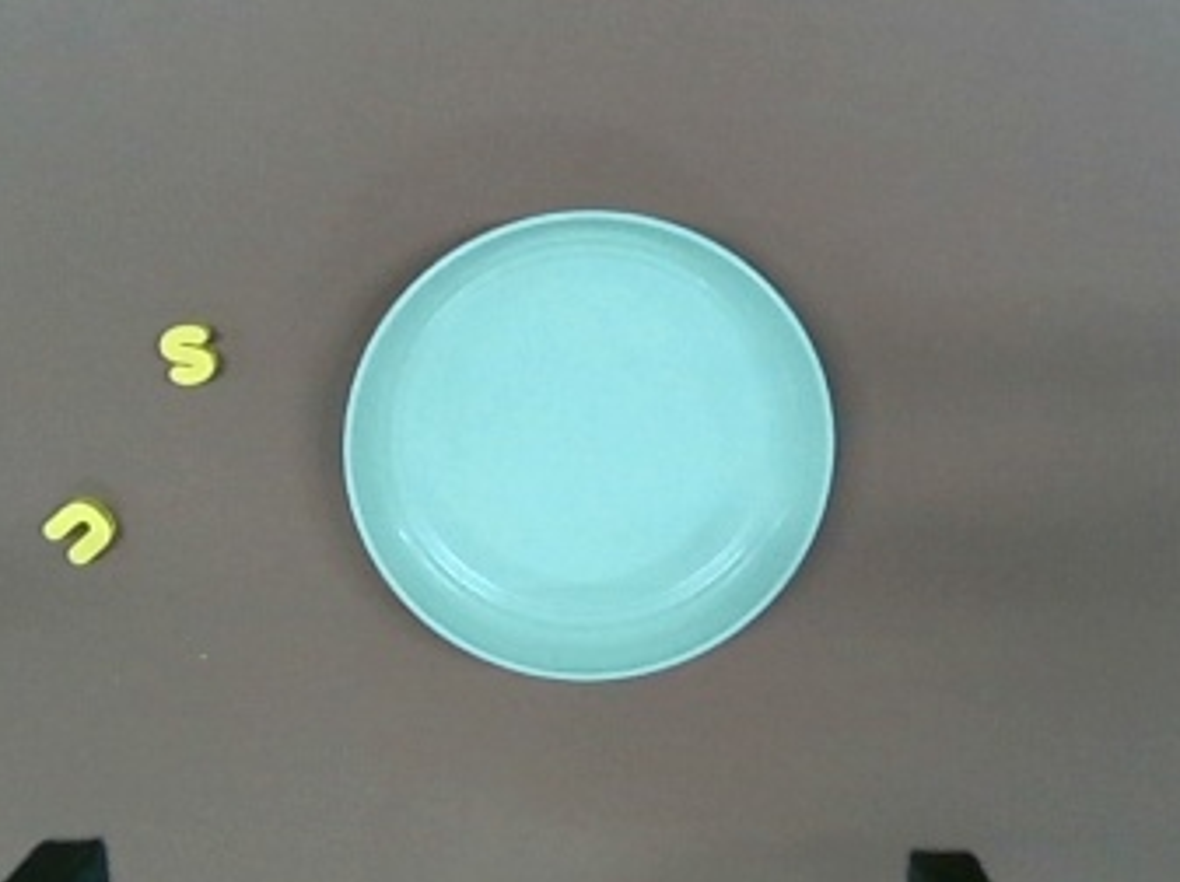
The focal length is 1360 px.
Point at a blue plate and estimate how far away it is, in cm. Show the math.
Position in the image: (590, 425)
Edge pixels: (420, 615), (759, 276)
Apparent size = √((759 − 420)² + (615 − 276)²) = 479 px
True size ≈ 19.9 cm
Distance from the camera = focal length × true size ÷ apparent size = 1360 × 19.9 ÷ 479 = 56.5 cm
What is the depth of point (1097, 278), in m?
0.565
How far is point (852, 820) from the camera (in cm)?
62.3
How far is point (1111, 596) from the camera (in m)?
0.601
